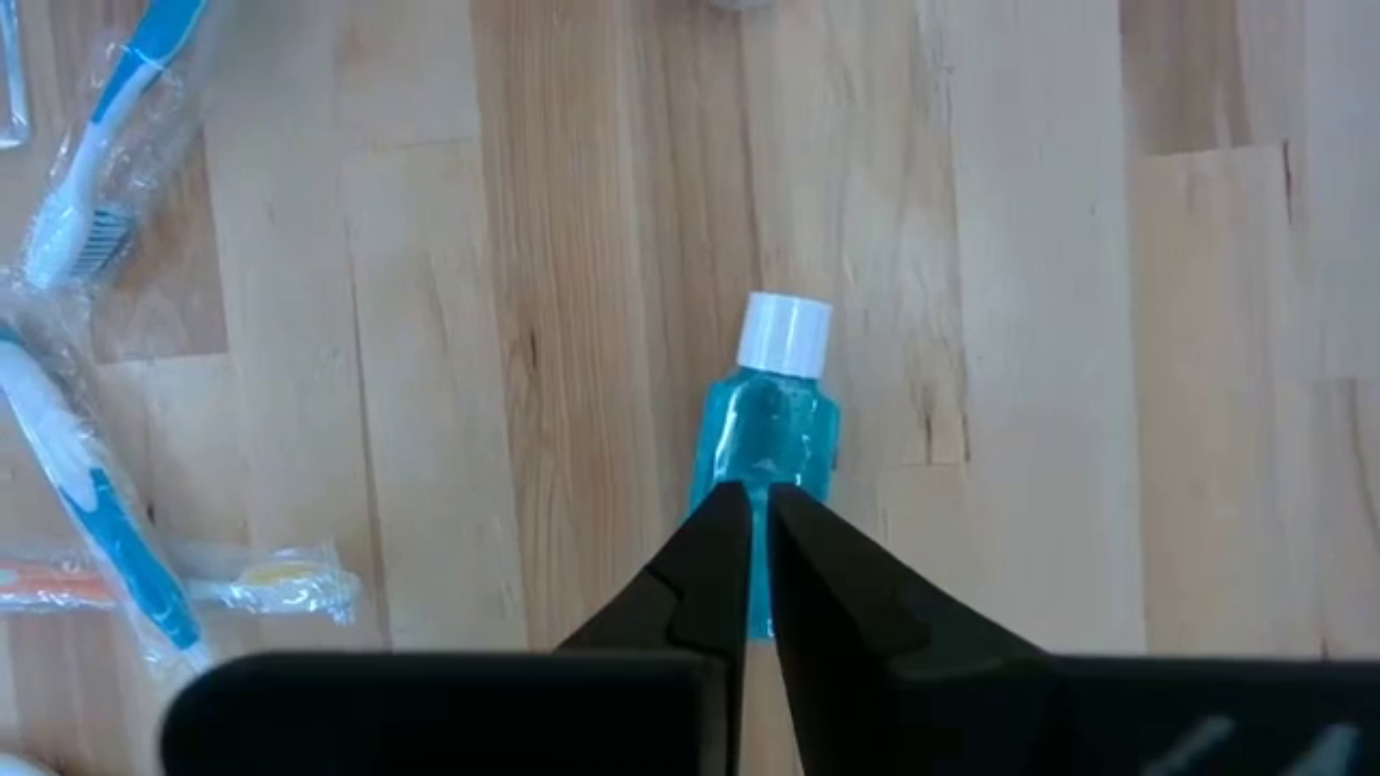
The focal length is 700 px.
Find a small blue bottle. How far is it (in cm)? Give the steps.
Location: (768, 427)
Endpoints: (697, 451), (829, 478)
Apparent size = √((829 - 697)² + (478 - 451)²) = 135 px
Actual size ≈ 3.5 cm
Distance from the camera = focal length × actual size / apparent size = 700 × 3.5 / 135 = 18.1 cm
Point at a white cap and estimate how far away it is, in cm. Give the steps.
Location: (783, 343)
Endpoints: (741, 327), (826, 342)
Apparent size = √((826 - 741)² + (342 - 327)²) = 86 px
Actual size ≈ 2.2 cm
Distance from the camera = focal length × actual size / apparent size = 700 × 2.2 / 86 = 17.9 cm
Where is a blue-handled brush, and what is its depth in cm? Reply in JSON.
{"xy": [78, 238], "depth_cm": 20.2}
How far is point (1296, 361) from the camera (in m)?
0.182
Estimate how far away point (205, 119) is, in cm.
21.1
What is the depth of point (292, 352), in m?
0.213
